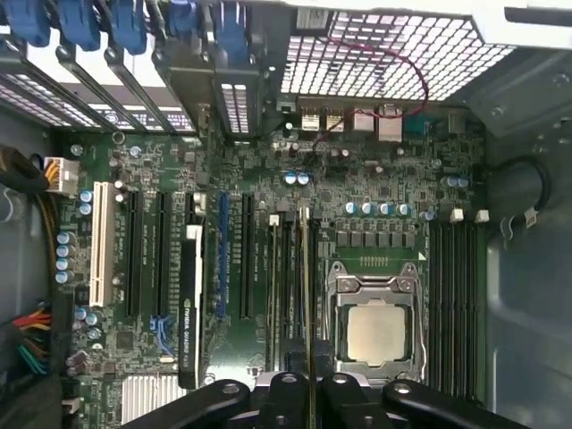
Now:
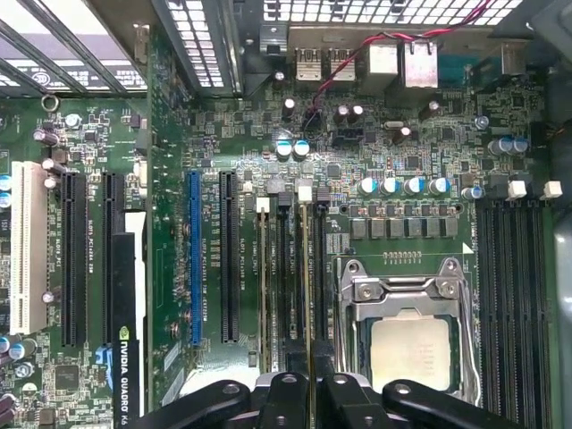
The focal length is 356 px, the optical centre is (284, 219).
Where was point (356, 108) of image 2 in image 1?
[344, 151]
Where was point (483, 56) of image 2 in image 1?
[437, 117]
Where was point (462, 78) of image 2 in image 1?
[423, 130]
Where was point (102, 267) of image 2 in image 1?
[153, 260]
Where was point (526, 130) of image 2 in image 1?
[469, 170]
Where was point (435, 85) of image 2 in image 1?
[400, 140]
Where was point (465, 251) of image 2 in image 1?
[420, 258]
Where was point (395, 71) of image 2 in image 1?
[372, 129]
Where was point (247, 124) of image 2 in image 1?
[263, 159]
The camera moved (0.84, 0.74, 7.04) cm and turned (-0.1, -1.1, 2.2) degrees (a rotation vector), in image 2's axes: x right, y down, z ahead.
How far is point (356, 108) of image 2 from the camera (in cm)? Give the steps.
Same point in image 1: (344, 151)
Lens distortion: small
Corrected for the turn = (344, 151) rotated by (0.1, 1.1, -2.2) degrees = (348, 148)
Shift in y = 148 − 108 = 40 px
Pixels from centre = 148 − 219 = -71 px
Depth = (focal length × move down − pixels from centre × move ahead) / shift = (356 × 0.74 − (-71) × 7.04) / 40 = (263.44 − (-499.84)) / 40 = 763.28 / 40 = 19.1 cm
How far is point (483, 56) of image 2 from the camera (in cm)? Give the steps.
Same point in image 1: (437, 117)
Lens distortion: small
Corrected for the turn = (437, 117) rotated by (0.1, 1.1, -2.2) degrees = (441, 109)
Shift in y = 109 − 56 = 53 px
Pixels from centre = 109 − 219 = -110 px
Depth = (focal length × move down − pixels from centre × move ahead) / shift = (356 × 0.74 − (-110) × 7.04) / 53 = (263.44 − (-774.4)) / 53 = 1037.84 / 53 = 19.6 cm
